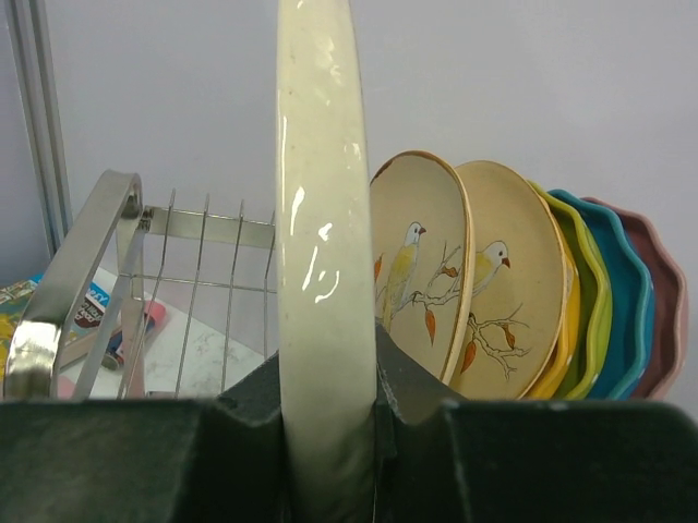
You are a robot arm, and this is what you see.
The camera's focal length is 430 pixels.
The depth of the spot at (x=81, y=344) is 24 in.
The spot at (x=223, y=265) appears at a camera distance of 26 in.
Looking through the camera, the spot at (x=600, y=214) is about 11 in away.
